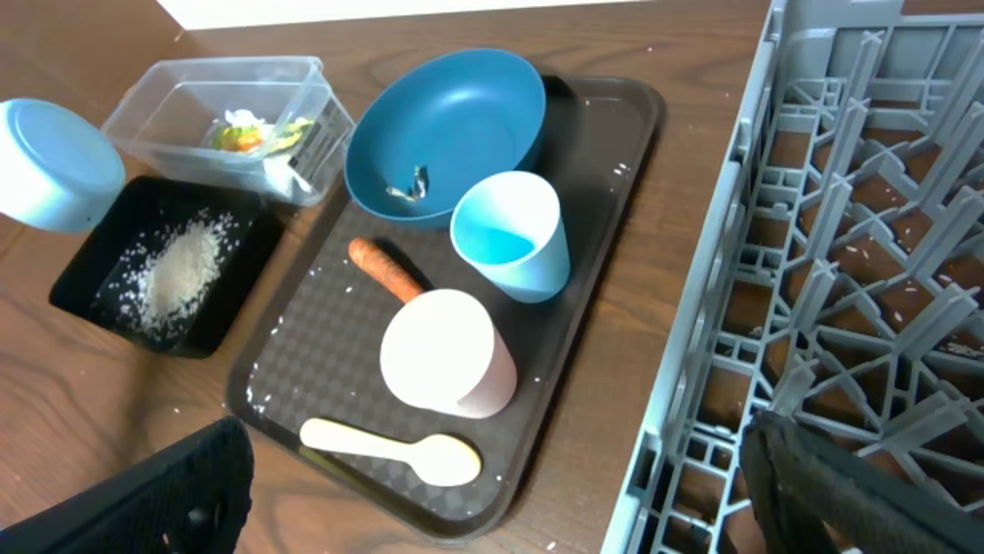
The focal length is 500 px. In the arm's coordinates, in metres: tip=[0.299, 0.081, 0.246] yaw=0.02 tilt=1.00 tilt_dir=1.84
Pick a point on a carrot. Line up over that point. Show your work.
Carrot: pixel (371, 259)
Spot straight below the gripper: (614, 519)
Gap right in the image: about -0.197 m
Gap up in the image: about 0.218 m
Image right, in the arm's axes = (cos(yaw), sin(yaw)) = (cos(0.02), sin(0.02)) = (1.000, 0.020)
Image up, in the arm's axes = (-sin(yaw), cos(yaw)) = (-0.020, 1.000)
Move = gap right * image right + gap up * image up = -0.197 * (1.000, 0.020) + 0.218 * (-0.020, 1.000) = (-0.201, 0.214) m
Target = tip + move = (0.299, 0.081) + (-0.201, 0.214) = (0.098, 0.295) m
Distance to move = sqrt((-0.201)^2 + 0.214^2) = 0.294 m
Lined up to begin with (within 0.02 m)? 0.294 >= 0.02, so no
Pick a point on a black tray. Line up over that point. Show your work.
Black tray: pixel (305, 371)
Spot straight below the gripper: (614, 519)
Gap right in the image: about -0.270 m
Gap up in the image: about 0.131 m
Image right, in the arm's axes = (cos(yaw), sin(yaw)) = (cos(0.02), sin(0.02)) = (1.000, 0.020)
Image up, in the arm's axes = (-sin(yaw), cos(yaw)) = (-0.020, 1.000)
Move = gap right * image right + gap up * image up = -0.270 * (1.000, 0.020) + 0.131 * (-0.020, 1.000) = (-0.273, 0.126) m
Target = tip + move = (0.299, 0.081) + (-0.273, 0.126) = (0.026, 0.207) m
Distance to move = sqrt((-0.273)^2 + 0.126^2) = 0.301 m
Lined up to begin with (within 0.02 m)? 0.301 >= 0.02, so no
